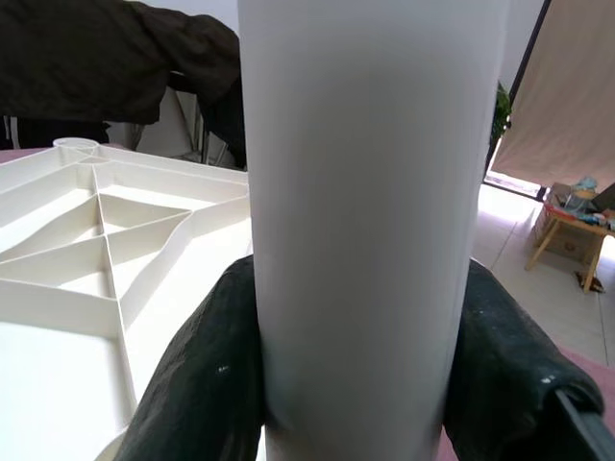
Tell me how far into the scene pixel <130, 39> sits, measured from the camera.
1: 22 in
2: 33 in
2
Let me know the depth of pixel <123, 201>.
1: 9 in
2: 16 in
2
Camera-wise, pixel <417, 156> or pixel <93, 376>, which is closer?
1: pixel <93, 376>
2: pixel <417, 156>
2
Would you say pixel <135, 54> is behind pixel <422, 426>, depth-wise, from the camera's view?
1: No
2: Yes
2
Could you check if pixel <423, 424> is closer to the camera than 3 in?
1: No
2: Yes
2
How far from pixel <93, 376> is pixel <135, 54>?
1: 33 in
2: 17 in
1
